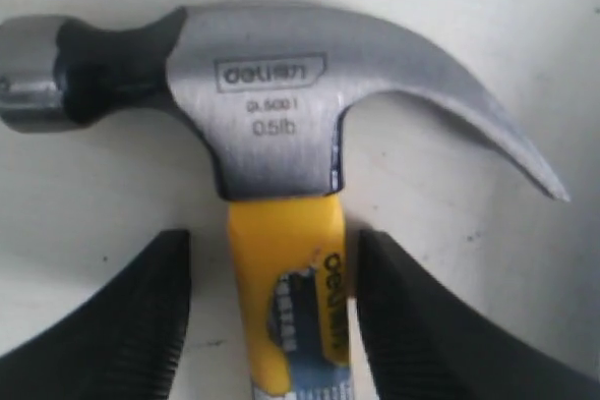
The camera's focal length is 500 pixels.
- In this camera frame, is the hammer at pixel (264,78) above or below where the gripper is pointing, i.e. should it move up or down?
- Up, as the camera sees it.
